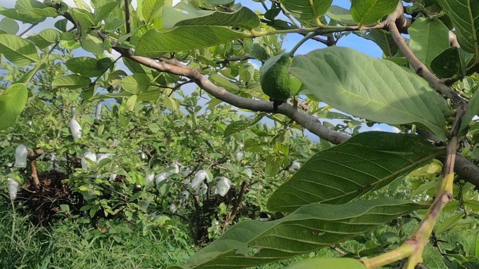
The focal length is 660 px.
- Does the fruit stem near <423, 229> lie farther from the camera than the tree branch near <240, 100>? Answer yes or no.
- No.
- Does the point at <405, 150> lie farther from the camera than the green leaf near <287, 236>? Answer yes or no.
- Yes.
